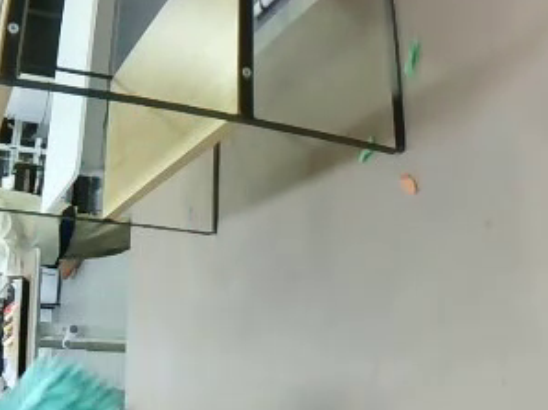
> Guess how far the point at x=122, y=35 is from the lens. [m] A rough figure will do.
Roughly 2.8 m.
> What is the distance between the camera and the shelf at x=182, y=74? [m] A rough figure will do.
Roughly 0.6 m.
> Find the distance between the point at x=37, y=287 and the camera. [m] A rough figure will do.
Roughly 2.3 m.
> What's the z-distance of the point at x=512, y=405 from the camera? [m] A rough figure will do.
Roughly 0.4 m.
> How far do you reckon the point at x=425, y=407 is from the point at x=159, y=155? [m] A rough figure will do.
Roughly 0.4 m.
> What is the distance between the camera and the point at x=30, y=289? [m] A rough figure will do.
Roughly 2.3 m.
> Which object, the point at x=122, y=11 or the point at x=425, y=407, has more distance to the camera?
The point at x=122, y=11.
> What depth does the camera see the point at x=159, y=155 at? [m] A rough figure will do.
Roughly 0.7 m.
